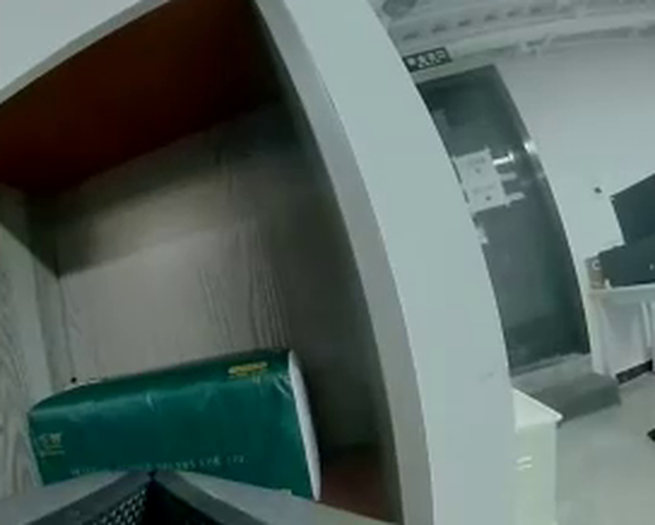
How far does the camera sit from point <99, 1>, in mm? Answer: 315
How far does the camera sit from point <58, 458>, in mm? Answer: 145
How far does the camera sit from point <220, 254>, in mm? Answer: 272
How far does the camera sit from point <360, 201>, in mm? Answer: 140
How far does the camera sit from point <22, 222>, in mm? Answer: 237
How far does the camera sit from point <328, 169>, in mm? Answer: 142
